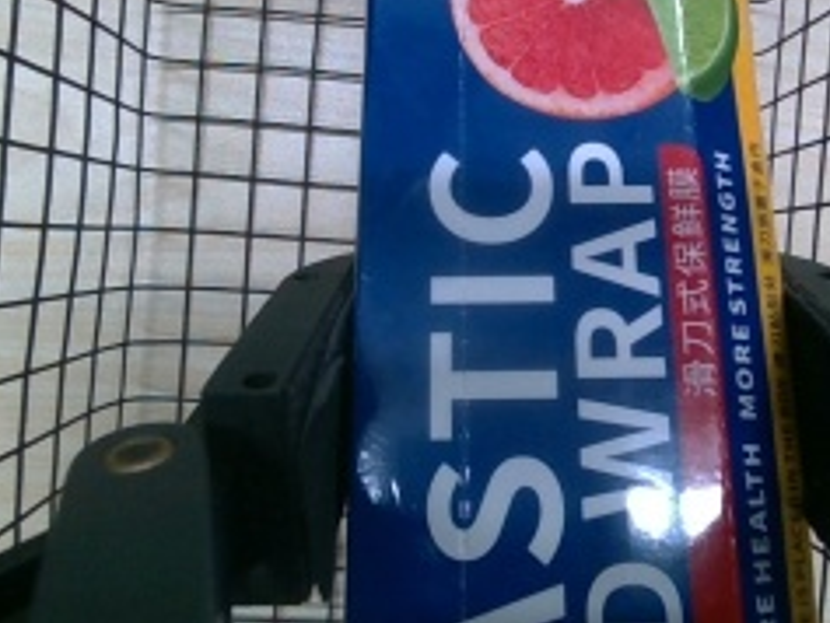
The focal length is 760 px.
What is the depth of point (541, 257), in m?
0.08
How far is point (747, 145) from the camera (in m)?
0.08
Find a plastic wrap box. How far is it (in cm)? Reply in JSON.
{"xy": [558, 278], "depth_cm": 7.7}
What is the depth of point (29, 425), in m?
0.17
